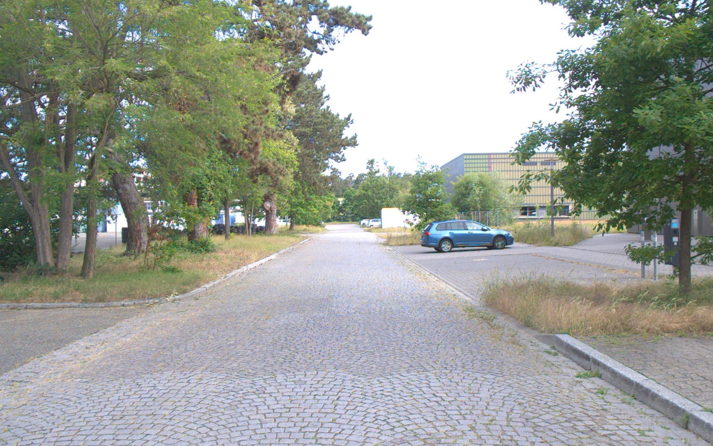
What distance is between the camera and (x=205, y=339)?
863 cm

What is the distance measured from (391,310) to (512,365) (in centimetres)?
427

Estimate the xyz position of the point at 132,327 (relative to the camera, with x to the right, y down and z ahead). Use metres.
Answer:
(-3.64, 1.62, 10.25)

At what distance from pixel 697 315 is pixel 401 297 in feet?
20.5

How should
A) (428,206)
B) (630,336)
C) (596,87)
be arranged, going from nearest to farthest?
(630,336) → (596,87) → (428,206)

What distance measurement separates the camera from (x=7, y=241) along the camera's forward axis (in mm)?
15922

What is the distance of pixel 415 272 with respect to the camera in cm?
1953

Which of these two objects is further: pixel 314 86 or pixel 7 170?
pixel 314 86

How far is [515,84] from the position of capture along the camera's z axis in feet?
33.9

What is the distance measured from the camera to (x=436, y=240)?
3044 centimetres

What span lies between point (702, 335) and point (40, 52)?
10.7 metres

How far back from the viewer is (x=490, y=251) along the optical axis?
28678mm

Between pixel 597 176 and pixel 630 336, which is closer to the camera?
pixel 630 336

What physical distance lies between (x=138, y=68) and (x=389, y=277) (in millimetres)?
9295

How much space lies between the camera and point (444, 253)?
29.8 meters

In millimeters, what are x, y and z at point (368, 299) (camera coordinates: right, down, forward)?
(242, 1455, 12597)

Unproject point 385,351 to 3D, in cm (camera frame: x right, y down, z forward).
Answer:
(34, 144, 746)

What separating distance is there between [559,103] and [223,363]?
706 centimetres

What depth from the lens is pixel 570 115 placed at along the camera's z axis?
9564 millimetres

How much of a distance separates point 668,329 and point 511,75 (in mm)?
4598

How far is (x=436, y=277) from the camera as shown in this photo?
1869cm

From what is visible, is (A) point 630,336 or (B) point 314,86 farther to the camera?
(B) point 314,86

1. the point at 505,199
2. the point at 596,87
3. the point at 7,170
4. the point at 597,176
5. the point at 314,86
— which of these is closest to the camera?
the point at 596,87
